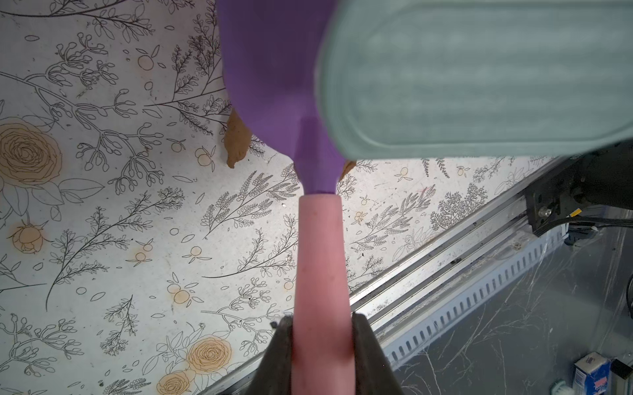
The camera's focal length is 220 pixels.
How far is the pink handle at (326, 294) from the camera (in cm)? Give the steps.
Physical span ~ 1.9 cm
Opposite edges: (295, 294), (348, 294)
Span in the image = 348 - 295 = 53 px
Distance from the camera = focal length * physical span / span in the image = 220 * 1.9 / 53 = 7.9 cm
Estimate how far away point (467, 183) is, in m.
0.259
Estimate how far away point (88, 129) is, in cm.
15.3
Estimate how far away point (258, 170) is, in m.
0.191
